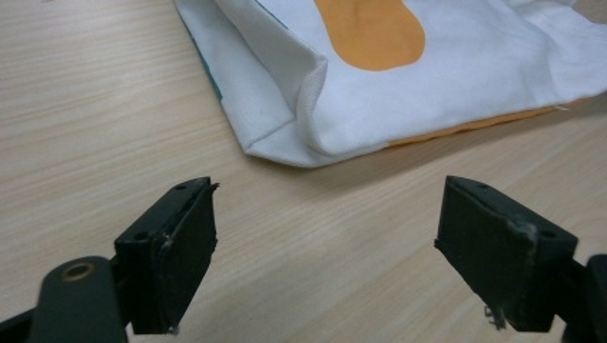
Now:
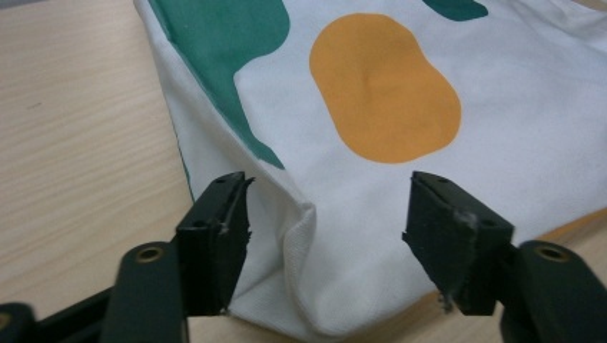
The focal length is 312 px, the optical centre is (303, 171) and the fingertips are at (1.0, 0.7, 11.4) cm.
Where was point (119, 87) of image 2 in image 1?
out of view
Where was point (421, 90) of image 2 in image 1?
[397, 23]
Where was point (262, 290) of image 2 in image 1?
[276, 136]
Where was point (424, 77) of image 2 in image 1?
[400, 14]
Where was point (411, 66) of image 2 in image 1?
[391, 5]
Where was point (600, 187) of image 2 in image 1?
[511, 97]
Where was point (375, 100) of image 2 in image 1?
[362, 26]
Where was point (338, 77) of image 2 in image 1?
[335, 5]
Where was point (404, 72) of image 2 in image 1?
[385, 8]
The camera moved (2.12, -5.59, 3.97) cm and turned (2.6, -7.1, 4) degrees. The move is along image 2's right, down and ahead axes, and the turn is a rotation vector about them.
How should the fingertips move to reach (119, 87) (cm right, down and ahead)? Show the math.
Same point in image 1: out of view, so can't triangulate
Estimated depth ≈ 22.8 cm
Right of the camera ≈ -13.6 cm
Down from the camera ≈ -6.2 cm
Offset = (right, down, depth) − fingertips = (-13.6, -6.2, 22.8) − (1.0, 0.7, 11.4) = (-14.6, -6.9, 11.4) cm
If I closed now, would that point be between the fingertips? no
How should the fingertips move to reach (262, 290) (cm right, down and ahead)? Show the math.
Same point in image 1: (276, 136)
Lens distortion: small
Without the rotation = (276, 136) rotated by (-2.6, 7.1, -4) degrees = (313, 151)
Shift in y = 151 − 290 = -139 px
Pixels from centre = 151 − 171 = -20 px
Depth = (focal length × move down − pixels from centre × move ahead) ÷ shift = (312 × (-5.59) − (-20) × 3.97) ÷ (-139) = (-1744.08 − (-79.4)) ÷ (-139) = -1664.68 ÷ (-139) = 12.0 cm
Right of the camera = (x − centre x) × depth ÷ focal length = (262 − 303) × 12.0 ÷ 312 = -1.6 cm
Down from the camera = (y − centre y) × depth ÷ focal length = (290 − 171) × 12.0 ÷ 312 = 4.6 cm
Offset = (right, down, depth) − fingertips = (-1.6, 4.6, 12.0) − (1.0, 0.7, 11.4) = (-2.6, 3.9, 0.6) cm
If I closed now, would that point be between the fingertips? no
